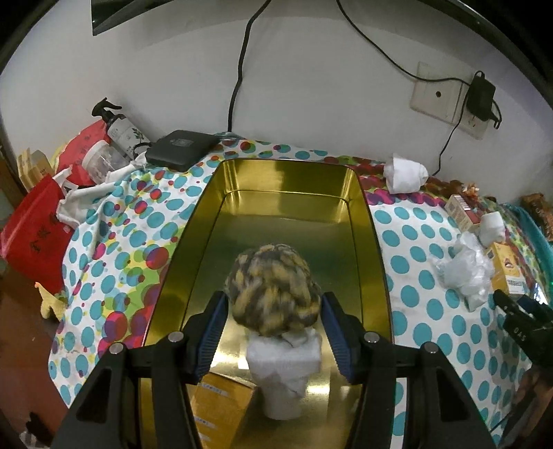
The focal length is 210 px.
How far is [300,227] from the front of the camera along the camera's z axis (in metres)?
0.230

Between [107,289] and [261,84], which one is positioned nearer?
[107,289]

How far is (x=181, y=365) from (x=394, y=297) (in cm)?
19.0

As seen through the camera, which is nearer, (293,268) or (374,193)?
(293,268)

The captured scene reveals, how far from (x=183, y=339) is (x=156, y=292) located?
13.8 centimetres

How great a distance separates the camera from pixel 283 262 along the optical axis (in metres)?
0.101

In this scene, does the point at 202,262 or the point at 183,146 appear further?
the point at 183,146

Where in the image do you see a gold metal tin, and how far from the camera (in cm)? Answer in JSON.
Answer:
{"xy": [359, 207], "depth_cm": 19.8}

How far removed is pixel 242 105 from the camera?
31.2cm

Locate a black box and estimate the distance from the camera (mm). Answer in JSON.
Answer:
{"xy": [181, 148], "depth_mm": 317}

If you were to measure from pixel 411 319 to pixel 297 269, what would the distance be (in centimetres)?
14.8

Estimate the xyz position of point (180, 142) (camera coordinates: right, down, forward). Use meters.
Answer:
(-0.167, -0.173, 0.328)

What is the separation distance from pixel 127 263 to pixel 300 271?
0.683 feet

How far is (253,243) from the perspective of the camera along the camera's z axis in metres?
0.217

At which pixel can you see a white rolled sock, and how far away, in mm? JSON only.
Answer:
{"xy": [283, 372], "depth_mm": 101}

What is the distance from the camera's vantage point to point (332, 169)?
22.5cm

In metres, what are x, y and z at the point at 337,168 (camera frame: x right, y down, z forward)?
(0.073, -0.079, 0.222)

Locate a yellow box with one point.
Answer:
(221, 397)

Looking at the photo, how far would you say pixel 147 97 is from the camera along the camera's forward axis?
1.006ft

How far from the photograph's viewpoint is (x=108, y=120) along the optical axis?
29.3 centimetres

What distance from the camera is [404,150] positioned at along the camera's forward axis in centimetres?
29.9
